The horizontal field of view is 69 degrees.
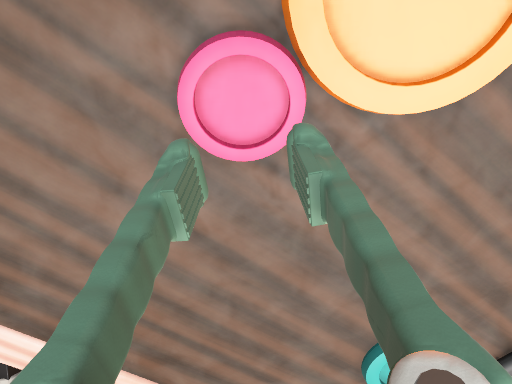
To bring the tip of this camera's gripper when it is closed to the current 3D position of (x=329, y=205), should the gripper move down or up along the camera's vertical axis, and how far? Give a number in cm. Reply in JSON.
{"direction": "down", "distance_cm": 1.8}

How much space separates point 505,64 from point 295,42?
0.479ft

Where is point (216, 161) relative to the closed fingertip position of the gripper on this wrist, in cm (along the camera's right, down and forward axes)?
(-2.8, -1.2, 12.9)

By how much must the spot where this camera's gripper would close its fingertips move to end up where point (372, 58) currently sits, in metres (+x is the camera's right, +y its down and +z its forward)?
(0.086, -0.079, 0.081)

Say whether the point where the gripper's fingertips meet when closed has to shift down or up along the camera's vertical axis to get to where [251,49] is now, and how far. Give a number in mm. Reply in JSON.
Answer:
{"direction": "up", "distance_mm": 81}

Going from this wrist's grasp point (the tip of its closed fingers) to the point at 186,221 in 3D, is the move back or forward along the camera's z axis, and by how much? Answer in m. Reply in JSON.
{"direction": "back", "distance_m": 0.027}

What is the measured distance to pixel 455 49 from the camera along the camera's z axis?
255mm

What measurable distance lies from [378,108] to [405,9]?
0.065m

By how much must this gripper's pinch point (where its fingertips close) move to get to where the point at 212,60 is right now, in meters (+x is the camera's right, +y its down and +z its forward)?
(-0.024, -0.075, 0.073)

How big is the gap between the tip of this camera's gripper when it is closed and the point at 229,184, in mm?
143

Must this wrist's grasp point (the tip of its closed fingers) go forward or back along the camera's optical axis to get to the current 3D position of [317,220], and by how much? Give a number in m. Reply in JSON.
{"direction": "back", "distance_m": 0.028}

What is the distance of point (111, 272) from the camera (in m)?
0.108

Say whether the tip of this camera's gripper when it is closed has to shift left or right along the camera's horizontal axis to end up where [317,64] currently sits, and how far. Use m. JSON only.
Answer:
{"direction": "right", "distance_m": 0.047}

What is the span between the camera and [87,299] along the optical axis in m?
0.099

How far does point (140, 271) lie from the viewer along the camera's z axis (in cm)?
11.7

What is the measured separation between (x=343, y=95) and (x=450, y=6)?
8.5 centimetres

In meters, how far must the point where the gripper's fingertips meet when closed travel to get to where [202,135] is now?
0.112

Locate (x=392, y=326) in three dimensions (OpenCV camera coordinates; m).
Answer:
(0.031, 0.031, 0.084)

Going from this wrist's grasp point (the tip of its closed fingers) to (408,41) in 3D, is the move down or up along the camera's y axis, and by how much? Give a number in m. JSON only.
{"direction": "up", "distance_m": 0.089}

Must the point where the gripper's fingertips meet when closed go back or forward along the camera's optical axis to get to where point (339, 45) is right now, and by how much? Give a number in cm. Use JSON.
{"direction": "forward", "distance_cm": 7.6}
